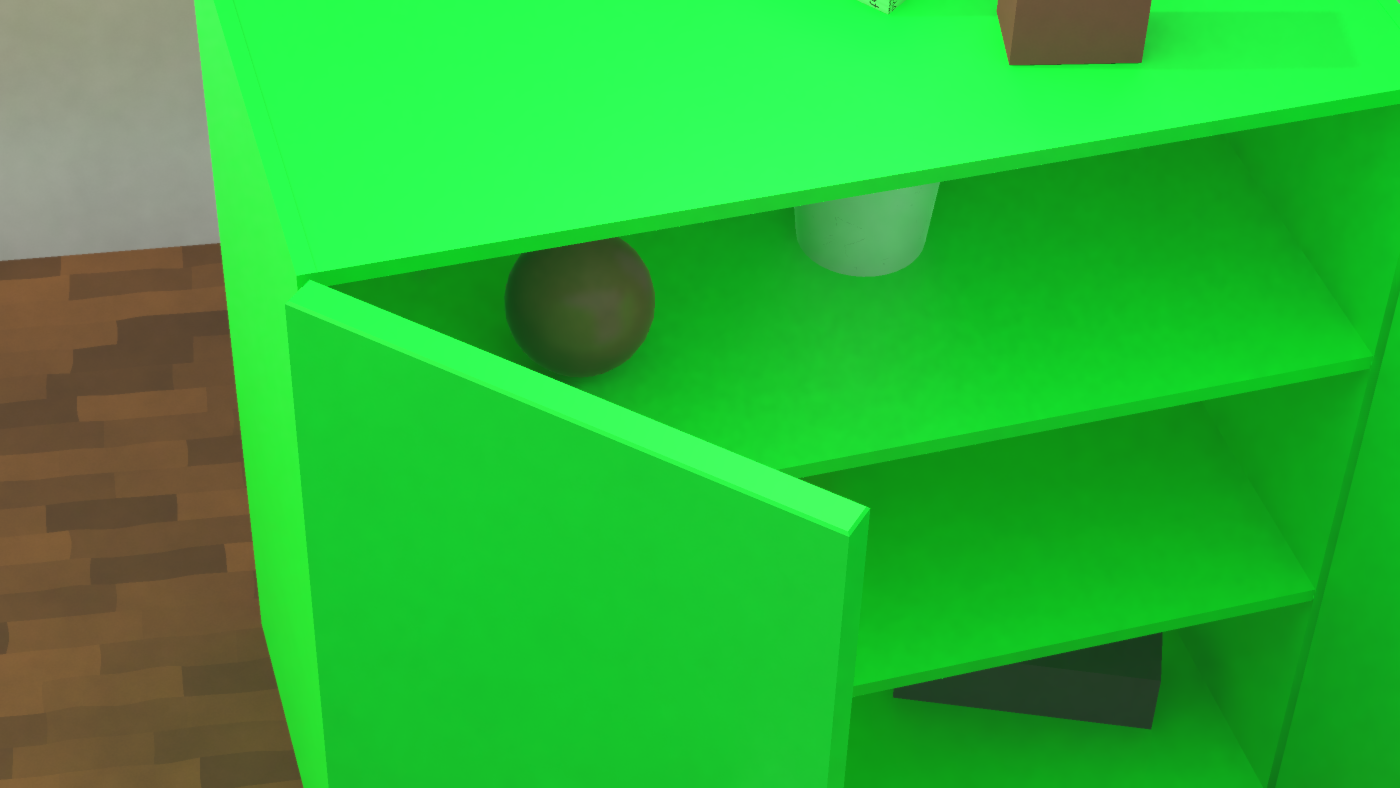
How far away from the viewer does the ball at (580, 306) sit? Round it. 109 centimeters.
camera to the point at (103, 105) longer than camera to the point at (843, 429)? Yes.
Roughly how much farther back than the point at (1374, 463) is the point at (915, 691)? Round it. 19 centimeters.
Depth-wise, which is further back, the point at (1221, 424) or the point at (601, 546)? The point at (1221, 424).
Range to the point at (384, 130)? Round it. 102 centimeters.
